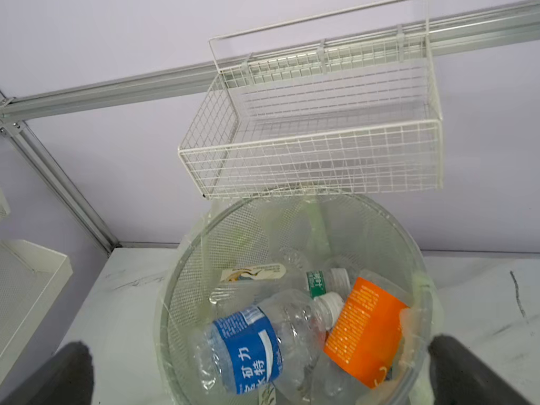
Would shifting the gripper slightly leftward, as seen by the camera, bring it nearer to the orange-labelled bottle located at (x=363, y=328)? no
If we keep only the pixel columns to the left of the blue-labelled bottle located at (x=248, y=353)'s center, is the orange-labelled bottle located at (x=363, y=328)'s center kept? no
